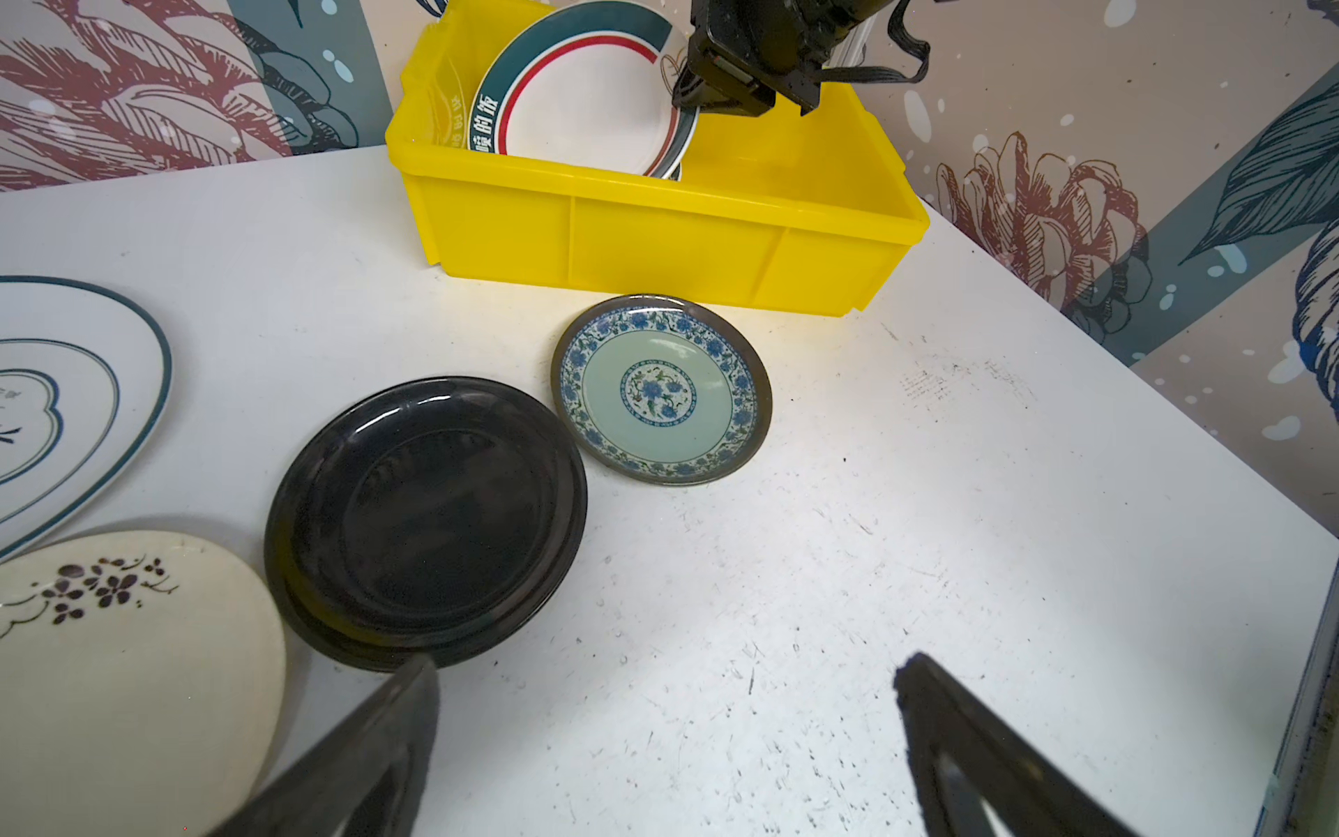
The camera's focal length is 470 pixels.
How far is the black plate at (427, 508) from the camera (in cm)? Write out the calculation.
Real size ~ 14.8 cm
Edge pixels: (362, 400), (488, 650)
Size in pixels = sqrt((488 - 362)**2 + (650 - 400)**2) = 280 px
Depth = focal length * real size / size in pixels = 470 * 14.8 / 280 = 24.8 cm
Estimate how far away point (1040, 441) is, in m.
0.383
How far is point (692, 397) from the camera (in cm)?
33.2
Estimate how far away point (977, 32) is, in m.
0.521
